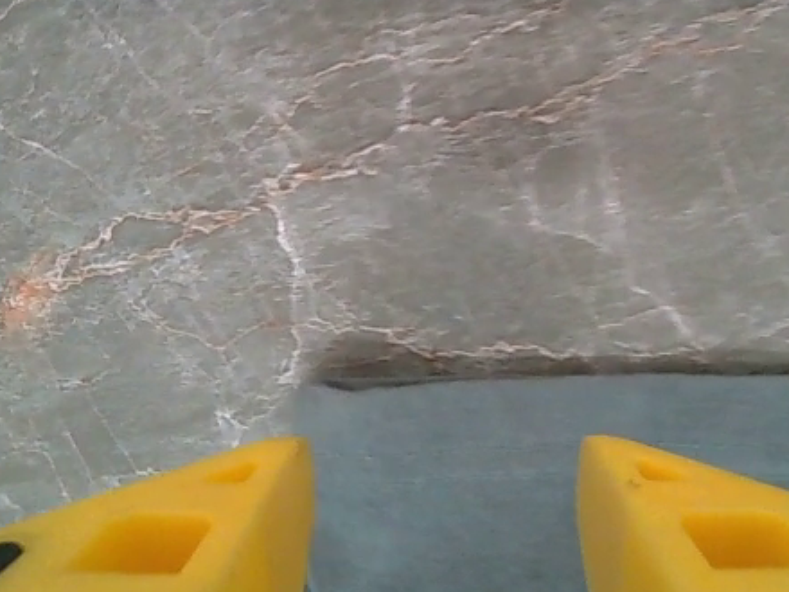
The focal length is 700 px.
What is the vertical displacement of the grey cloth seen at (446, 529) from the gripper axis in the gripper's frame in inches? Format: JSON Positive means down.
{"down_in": 2.4}
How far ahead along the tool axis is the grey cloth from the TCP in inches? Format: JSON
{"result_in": 1.6}
